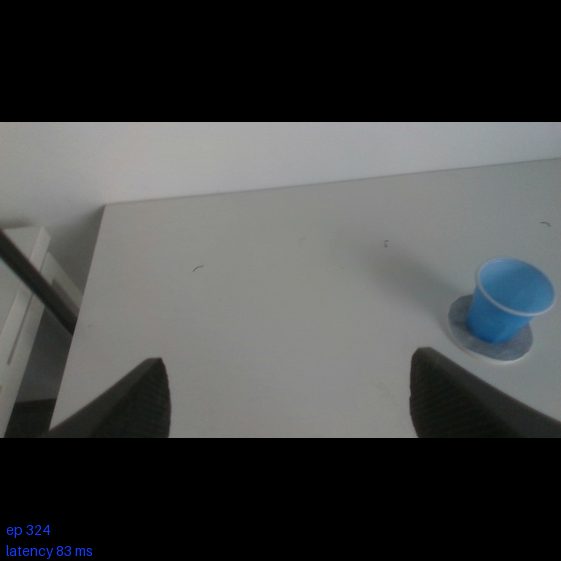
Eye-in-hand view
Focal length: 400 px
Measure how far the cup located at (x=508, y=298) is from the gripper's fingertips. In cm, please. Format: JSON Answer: {"answer_cm": 36.2}
